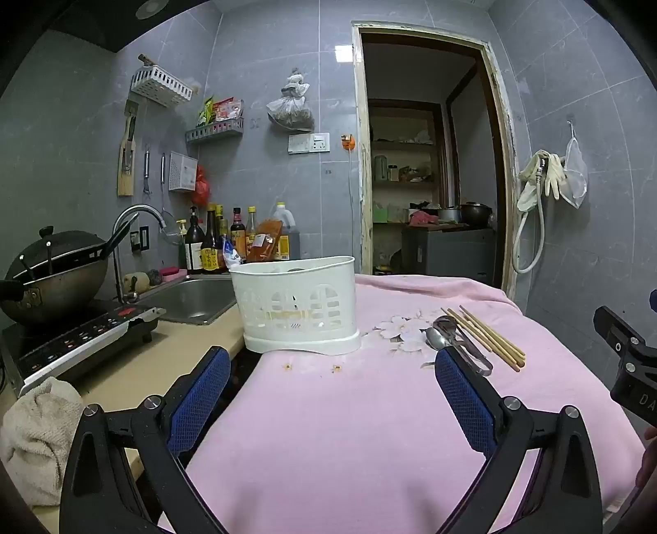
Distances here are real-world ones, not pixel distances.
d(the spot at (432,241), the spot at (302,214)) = 75.7 cm
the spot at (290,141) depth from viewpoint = 92.8 cm
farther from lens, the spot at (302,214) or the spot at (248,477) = the spot at (302,214)
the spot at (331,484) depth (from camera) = 13.9 cm
